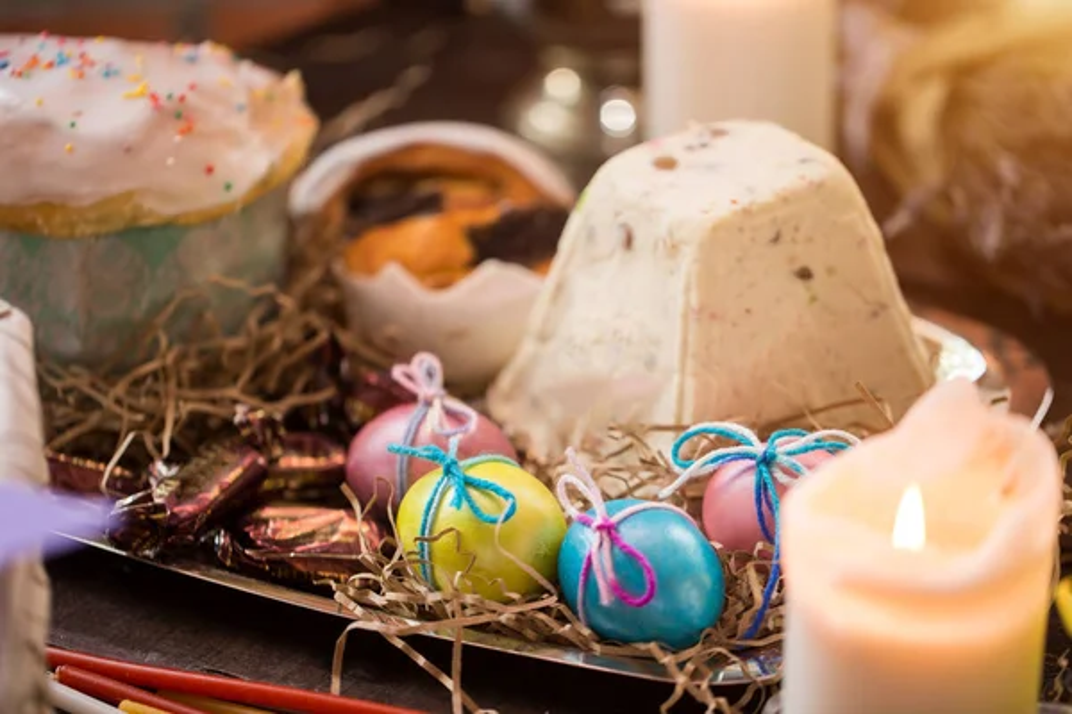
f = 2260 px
Less than 110 centimeters between the lens and the pink easter egg seen at (x=386, y=463)? Return a boolean.
True
Camera-to-pyramid-shaped dessert seen at (x=713, y=297) range (cm)? Roughly is fine. Just the number.
75
Give me the depth of the white ceramic bowl. (in cm) Roughly is fine. Just the number.
85
What's the distance from my viewpoint to the metal tray (cm)? Roughly is fine. Just the number.
82
How far from the camera would you say the spot at pixel (x=881, y=336) is (cm)? Roughly is fine. Just the number.
78
How far back from the lens is the spot at pixel (x=90, y=481) (cm)? Roughly is fine. Just the number.
75
